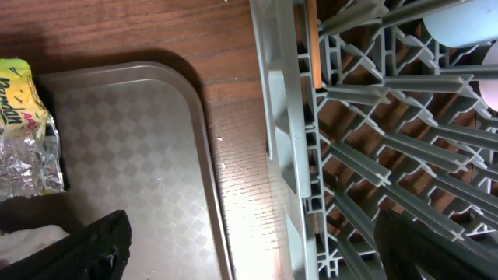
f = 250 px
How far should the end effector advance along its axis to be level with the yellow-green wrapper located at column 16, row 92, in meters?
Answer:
0.12 m
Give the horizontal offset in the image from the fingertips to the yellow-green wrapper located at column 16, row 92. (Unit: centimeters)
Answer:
Left 18 cm
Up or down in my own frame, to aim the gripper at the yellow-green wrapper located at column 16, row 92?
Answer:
Up
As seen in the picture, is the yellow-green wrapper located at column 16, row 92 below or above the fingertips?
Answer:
Above
